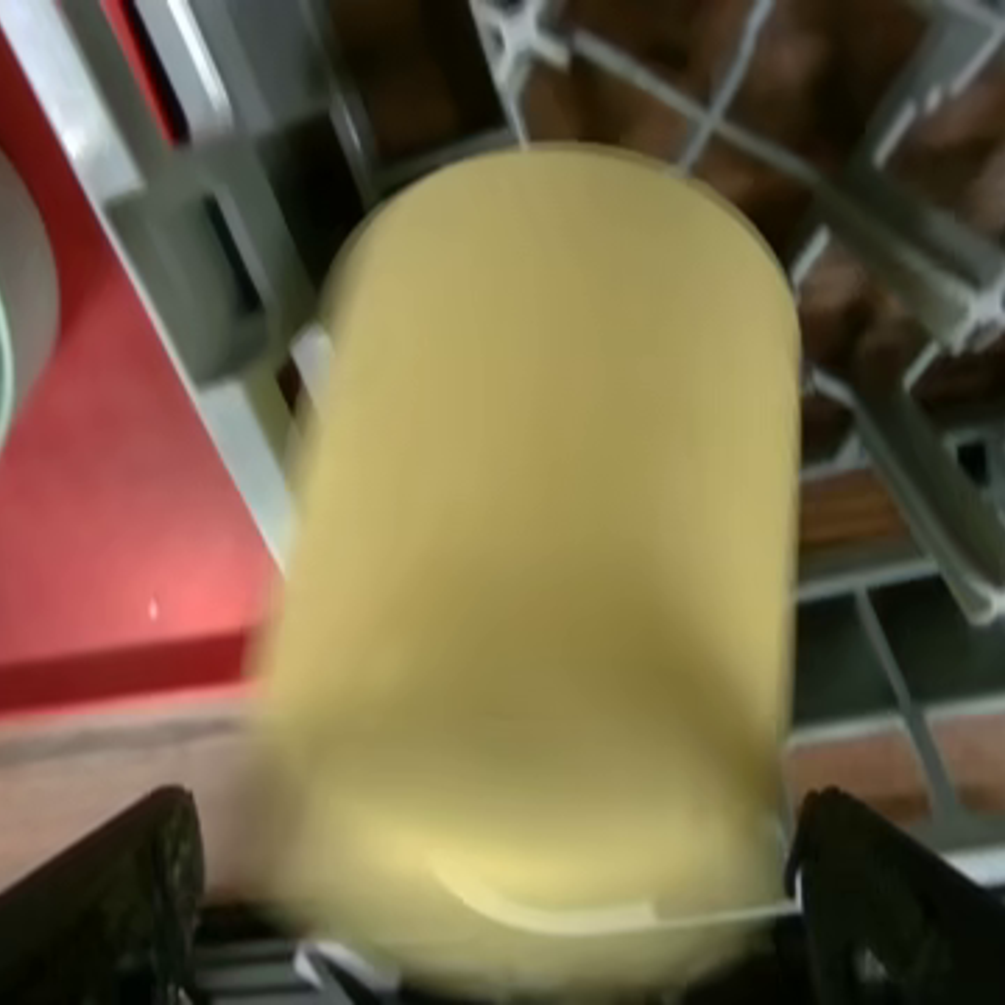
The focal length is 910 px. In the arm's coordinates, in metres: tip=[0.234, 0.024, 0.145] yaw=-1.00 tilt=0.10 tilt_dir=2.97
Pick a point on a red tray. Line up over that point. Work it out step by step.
Red tray: at (71, 598)
Going straight down, the gripper lands at: (544, 350)
Error right in the image: about -0.145 m
Error up in the image: about -0.087 m
Image right, in the arm's axes = (cos(yaw), sin(yaw)) = (cos(-1.00), sin(-1.00)) = (0.540, -0.841)
Image up, in the arm's axes = (-sin(yaw), cos(yaw)) = (0.841, 0.540)
Move = error right * image right + error up * image up = -0.145 * (0.540, -0.841) + (-0.087) * (0.841, 0.540) = (-0.151, 0.075) m
New position = tip + move = (0.234, 0.024) + (-0.151, 0.075) = (0.083, 0.099) m
Distance to move = sqrt((-0.151)^2 + 0.075^2) = 0.169 m
Lined up already (within 0.02 m)? 0.169 >= 0.02, so no
